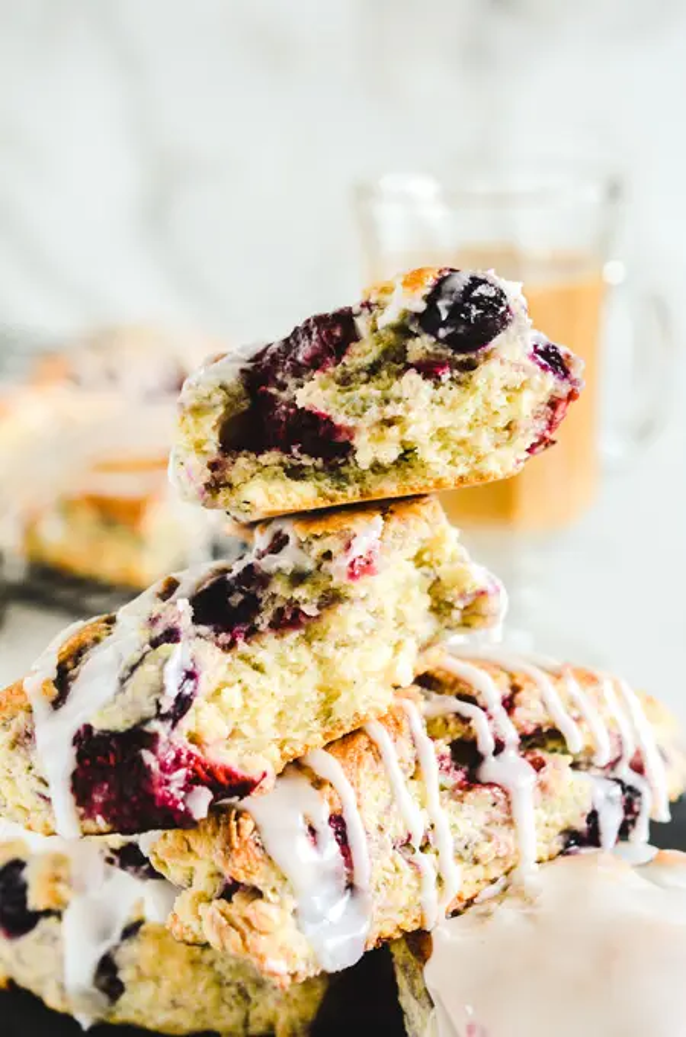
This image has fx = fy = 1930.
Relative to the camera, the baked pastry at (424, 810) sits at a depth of 34.4 centimetres.
